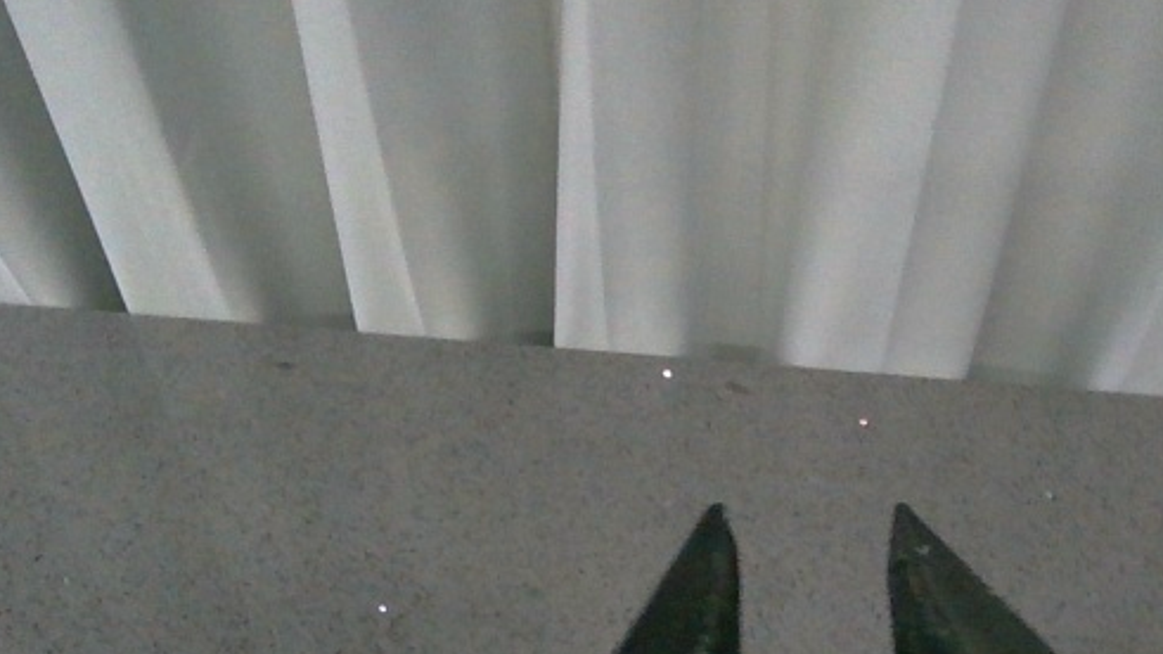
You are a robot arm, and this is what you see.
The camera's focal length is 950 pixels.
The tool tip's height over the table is 28.6 centimeters.
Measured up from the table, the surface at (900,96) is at 19.6 centimeters.
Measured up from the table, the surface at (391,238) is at 8.5 centimeters.
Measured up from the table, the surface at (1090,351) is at 2.5 centimeters.
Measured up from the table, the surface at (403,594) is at 0.0 centimeters.
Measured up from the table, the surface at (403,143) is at 14.9 centimeters.
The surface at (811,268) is 8.0 centimeters above the table.
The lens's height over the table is 36.0 centimeters.
